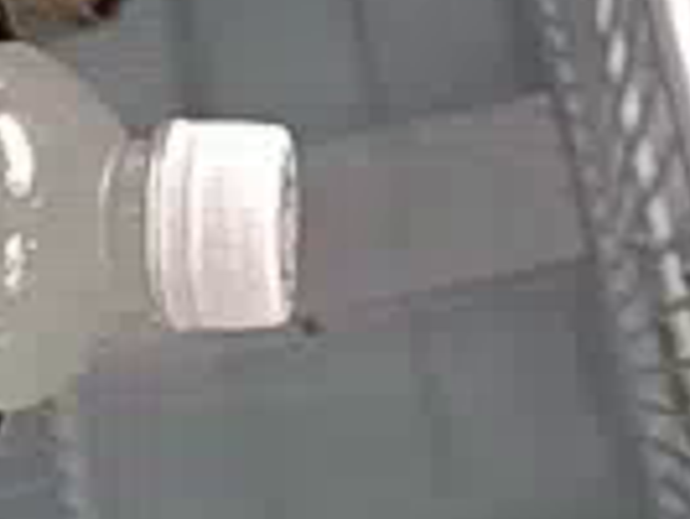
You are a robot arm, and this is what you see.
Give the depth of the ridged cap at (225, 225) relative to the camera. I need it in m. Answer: 0.155
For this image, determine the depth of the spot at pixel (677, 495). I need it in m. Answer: 0.510
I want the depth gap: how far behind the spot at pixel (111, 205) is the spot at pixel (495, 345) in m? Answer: 0.414
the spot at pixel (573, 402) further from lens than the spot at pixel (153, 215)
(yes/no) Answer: yes
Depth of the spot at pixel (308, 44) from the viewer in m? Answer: 0.600
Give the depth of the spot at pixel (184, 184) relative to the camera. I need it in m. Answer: 0.154
